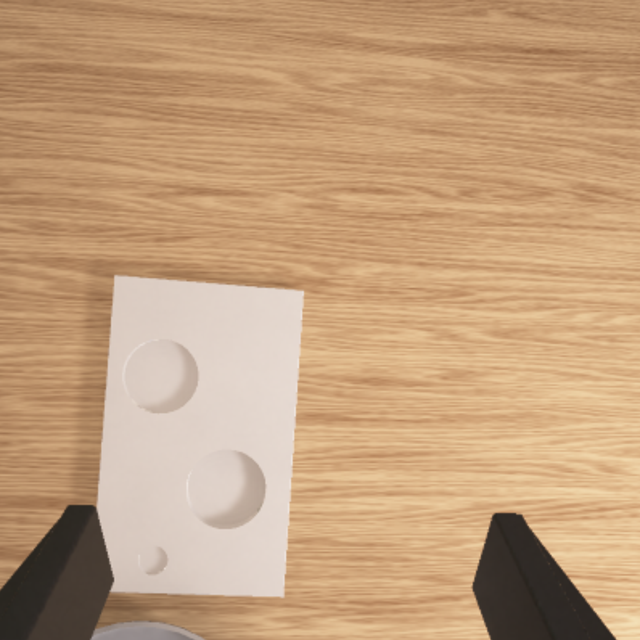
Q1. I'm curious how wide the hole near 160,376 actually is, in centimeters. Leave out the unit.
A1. 5

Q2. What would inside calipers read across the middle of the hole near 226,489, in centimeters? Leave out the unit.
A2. 5

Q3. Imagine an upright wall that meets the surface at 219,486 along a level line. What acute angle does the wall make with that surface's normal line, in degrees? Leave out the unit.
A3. 0

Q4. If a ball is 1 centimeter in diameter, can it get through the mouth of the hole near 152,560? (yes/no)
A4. yes

